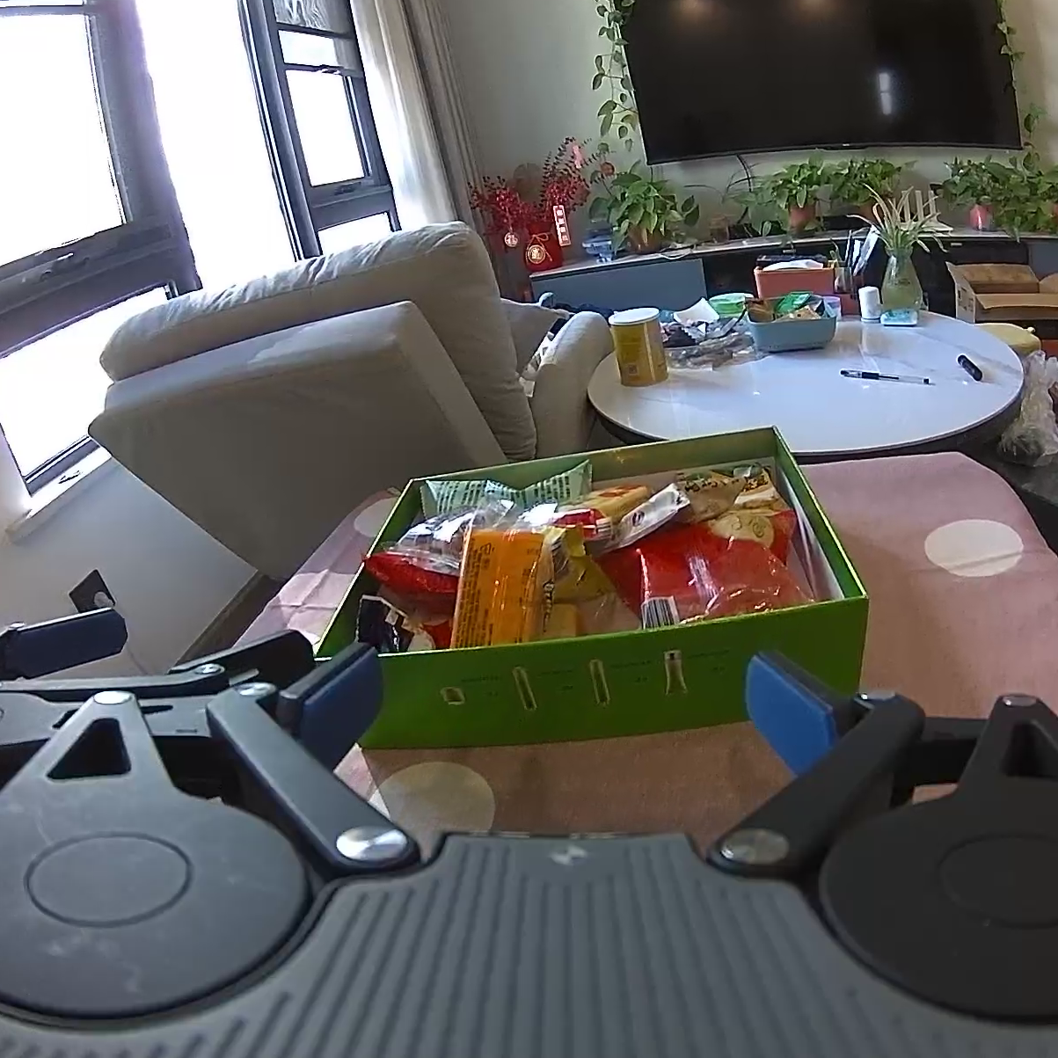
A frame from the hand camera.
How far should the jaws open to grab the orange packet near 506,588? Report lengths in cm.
About 4.7 cm.
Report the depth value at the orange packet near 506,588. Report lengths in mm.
Roughly 317 mm.
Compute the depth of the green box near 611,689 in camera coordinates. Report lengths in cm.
Looks like 30.2 cm.
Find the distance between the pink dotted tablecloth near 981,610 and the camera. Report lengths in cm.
The pink dotted tablecloth near 981,610 sits about 32.5 cm away.
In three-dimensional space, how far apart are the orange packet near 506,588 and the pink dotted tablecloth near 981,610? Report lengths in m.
It's about 0.275 m.
